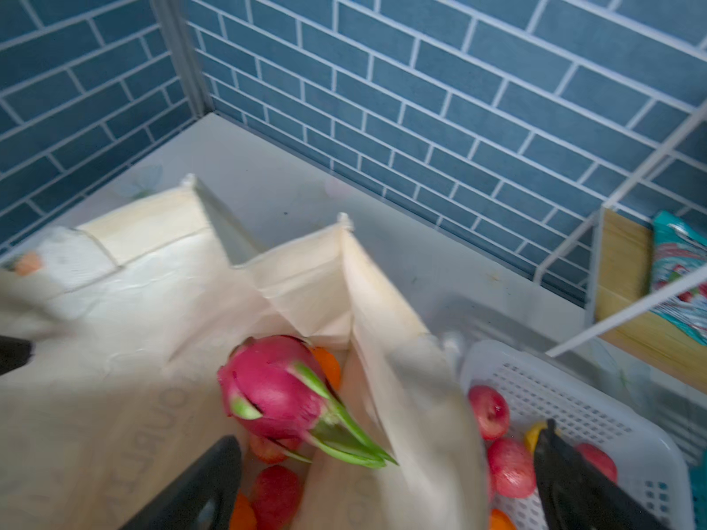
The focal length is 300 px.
- camera distance difference the spot at pixel [209, 50] vs the spot at pixel [75, 268]: 0.398 m
- camera distance difference the spot at pixel [698, 410] vs the spot at pixel [476, 405]: 0.078 m
- camera distance difference the spot at pixel [328, 148] vs the spot at pixel [565, 212]: 0.180 m
- direct distance the spot at pixel [698, 410]–the spot at pixel [476, 405]: 0.427 m
- estimated 3D distance, the spot at pixel [565, 212] to the spot at pixel [328, 148]: 0.447 m
- measured depth of the spot at pixel [289, 432]: 0.279 m
- estimated 3D distance, the spot at pixel [75, 268] to the spot at pixel [209, 50]: 0.561 m
